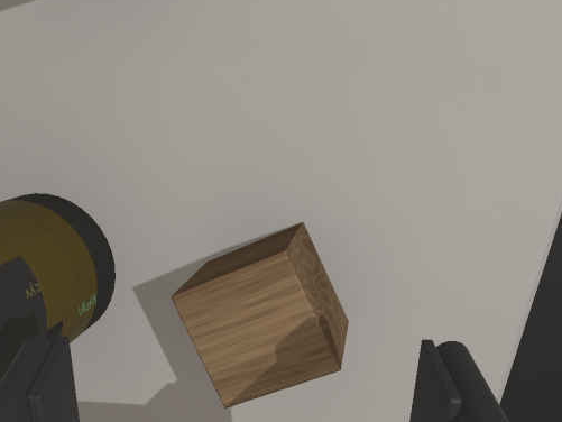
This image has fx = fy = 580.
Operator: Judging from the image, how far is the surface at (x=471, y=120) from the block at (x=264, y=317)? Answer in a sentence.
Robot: The direct distance between the surface at (x=471, y=120) and the block at (x=264, y=317) works out to 9.1 cm.
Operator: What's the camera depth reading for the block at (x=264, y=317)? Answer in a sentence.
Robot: The block at (x=264, y=317) has a depth from the camera of 17.3 cm.
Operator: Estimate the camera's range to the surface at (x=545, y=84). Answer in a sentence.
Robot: The depth of the surface at (x=545, y=84) is 18.4 cm.
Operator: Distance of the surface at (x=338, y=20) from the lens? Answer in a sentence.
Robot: The depth of the surface at (x=338, y=20) is 19.1 cm.
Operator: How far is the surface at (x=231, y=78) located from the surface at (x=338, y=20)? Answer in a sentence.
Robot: The Euclidean distance from the surface at (x=231, y=78) to the surface at (x=338, y=20) measures 4.0 cm.
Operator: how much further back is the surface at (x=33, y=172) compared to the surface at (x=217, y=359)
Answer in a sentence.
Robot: The distance from the camera to the surface at (x=33, y=172) exceeds that to the surface at (x=217, y=359) by 4.2 cm.
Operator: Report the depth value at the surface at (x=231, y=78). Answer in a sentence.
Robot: From the viewpoint of this photo, the surface at (x=231, y=78) is 20.0 cm away.
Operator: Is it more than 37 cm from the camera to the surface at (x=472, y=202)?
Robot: No
